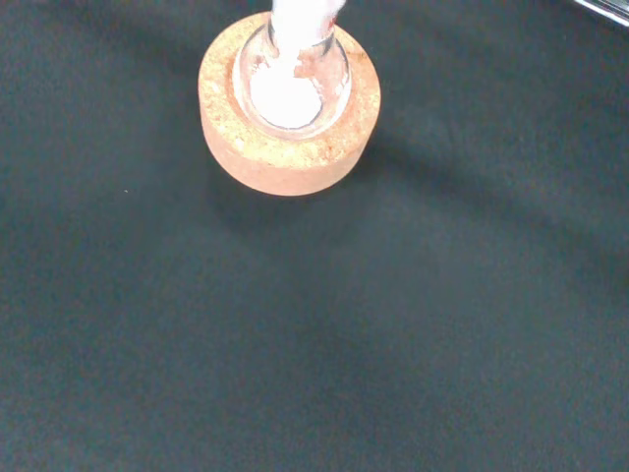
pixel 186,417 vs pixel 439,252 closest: pixel 186,417
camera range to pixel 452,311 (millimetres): 265
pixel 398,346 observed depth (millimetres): 256
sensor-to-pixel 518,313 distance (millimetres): 270
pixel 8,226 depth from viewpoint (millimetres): 248
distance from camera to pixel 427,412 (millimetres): 249
